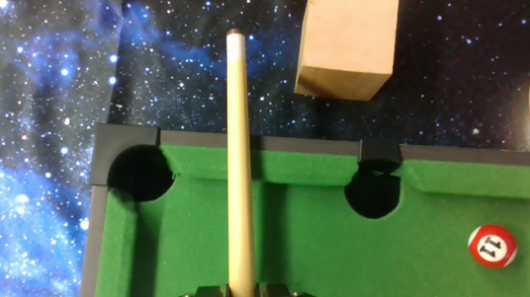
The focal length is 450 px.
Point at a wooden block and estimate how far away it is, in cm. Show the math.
Position in the image: (349, 26)
Endpoints: (300, 40), (394, 49)
Span in pixels = √((394 − 300)² + (49 − 40)²) = 94 px
Physical span ≈ 5.9 cm
Depth = focal length × physical span ÷ span in pixels = 450 × 5.9 ÷ 94 = 28.2 cm
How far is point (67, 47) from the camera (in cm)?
34.7
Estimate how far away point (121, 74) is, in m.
0.345
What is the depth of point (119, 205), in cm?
26.3
